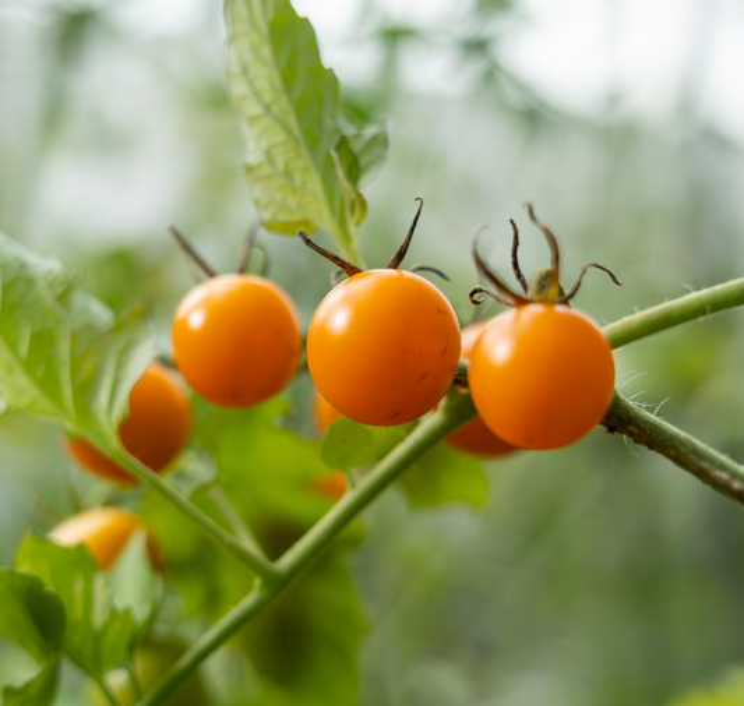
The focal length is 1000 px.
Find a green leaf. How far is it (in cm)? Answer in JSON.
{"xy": [83, 604], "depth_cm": 19.4}
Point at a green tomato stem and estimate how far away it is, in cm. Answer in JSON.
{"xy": [377, 482], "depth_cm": 18.2}
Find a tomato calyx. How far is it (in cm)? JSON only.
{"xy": [540, 278], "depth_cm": 16.5}
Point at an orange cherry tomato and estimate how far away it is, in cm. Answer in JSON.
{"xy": [383, 346], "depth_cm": 15.6}
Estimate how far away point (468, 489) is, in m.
0.240
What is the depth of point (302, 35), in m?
0.180
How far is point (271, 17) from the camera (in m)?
0.177
